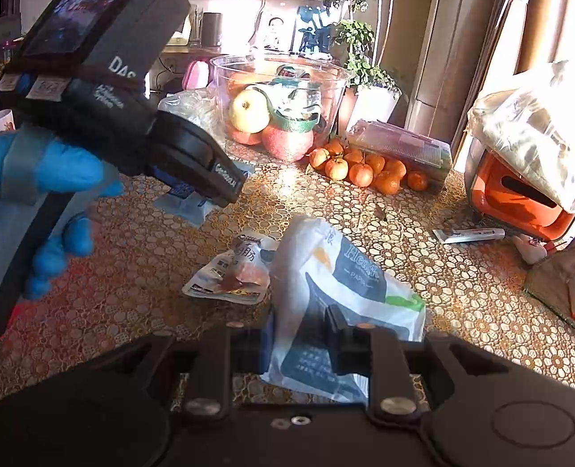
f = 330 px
Prompt: The spot at [460, 207] vs the blue packet at [184, 201], which is nearer the lens? Return JSON.
Response: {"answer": "blue packet at [184, 201]"}

Prompt: At what distance from the camera does the spot at [403, 37] appear, in m? Return JSON.
Response: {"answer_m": 1.423}

Prompt: Determine whether the spot at [336, 396] is positioned at a distance of less than 0.25 metres from the camera. Return JSON.
Response: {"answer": true}

